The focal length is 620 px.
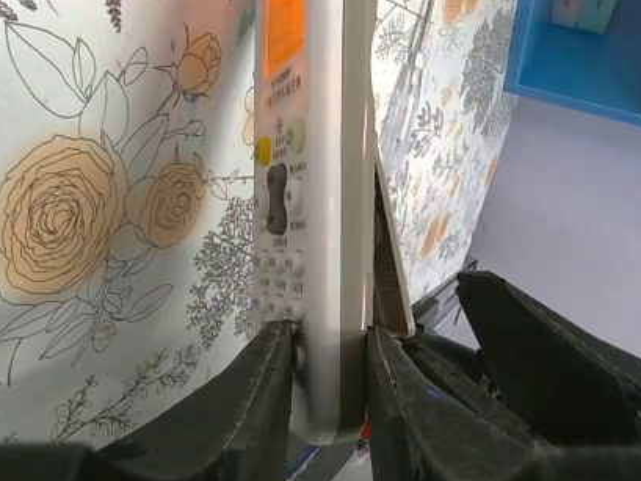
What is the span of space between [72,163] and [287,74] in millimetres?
53

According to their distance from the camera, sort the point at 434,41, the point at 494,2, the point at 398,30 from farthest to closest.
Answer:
the point at 494,2 > the point at 434,41 > the point at 398,30

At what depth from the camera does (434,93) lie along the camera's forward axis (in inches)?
15.14

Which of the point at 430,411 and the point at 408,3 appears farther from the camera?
the point at 408,3

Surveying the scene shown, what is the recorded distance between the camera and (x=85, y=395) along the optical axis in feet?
0.560

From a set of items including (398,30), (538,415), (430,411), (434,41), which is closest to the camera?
(430,411)

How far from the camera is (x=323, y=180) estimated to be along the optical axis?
0.135m

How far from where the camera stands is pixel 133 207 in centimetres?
16.4

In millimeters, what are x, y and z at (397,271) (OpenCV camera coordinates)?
(21, 8, 164)

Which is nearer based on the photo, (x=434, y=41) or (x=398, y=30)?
(x=398, y=30)

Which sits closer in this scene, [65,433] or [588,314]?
[65,433]

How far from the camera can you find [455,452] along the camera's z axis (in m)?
0.073

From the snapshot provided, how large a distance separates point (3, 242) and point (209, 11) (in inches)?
3.14

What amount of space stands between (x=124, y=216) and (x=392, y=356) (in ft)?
0.273

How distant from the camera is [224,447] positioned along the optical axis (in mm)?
76

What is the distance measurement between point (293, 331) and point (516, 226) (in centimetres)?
68.0

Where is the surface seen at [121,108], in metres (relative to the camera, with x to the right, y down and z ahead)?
(-0.047, -0.031, 0.148)

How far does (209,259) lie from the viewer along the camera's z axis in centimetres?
20.6

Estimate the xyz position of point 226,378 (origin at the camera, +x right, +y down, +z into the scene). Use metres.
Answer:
(-0.016, 0.024, 0.105)

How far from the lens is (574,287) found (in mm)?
761

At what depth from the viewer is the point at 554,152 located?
0.732 metres

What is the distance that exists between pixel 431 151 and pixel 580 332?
26.2cm

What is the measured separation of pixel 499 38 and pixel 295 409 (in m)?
0.439
